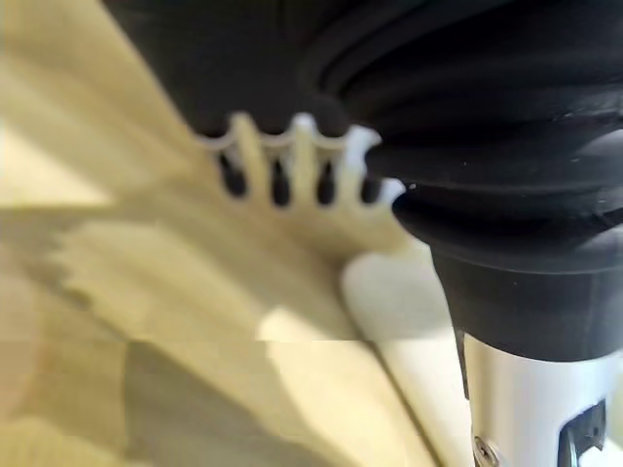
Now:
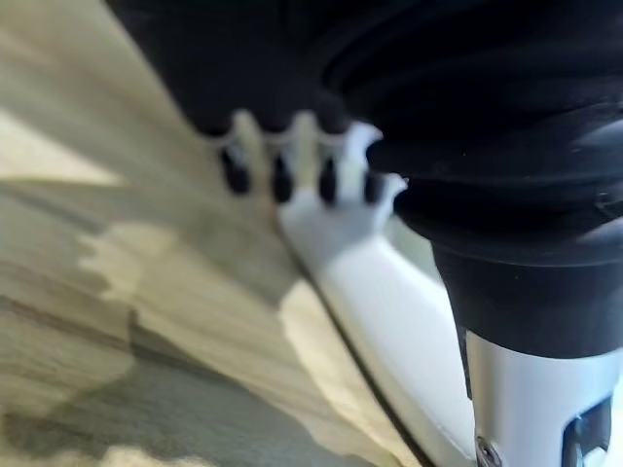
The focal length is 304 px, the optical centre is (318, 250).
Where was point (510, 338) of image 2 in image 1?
on the gripper
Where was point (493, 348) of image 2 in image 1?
on the gripper
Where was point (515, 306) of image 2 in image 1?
on the gripper
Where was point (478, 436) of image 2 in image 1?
on the gripper
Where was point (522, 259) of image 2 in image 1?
on the gripper
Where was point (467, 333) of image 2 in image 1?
on the gripper
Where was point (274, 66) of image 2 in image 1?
on the gripper
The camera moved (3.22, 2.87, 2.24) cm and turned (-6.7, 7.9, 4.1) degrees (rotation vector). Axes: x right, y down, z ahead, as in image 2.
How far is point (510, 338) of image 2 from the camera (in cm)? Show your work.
Same point in image 1: it moves with the camera, so can't triangulate
Depth: about 8.4 cm
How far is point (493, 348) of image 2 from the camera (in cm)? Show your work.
Same point in image 1: it moves with the camera, so can't triangulate
Depth: about 9.1 cm
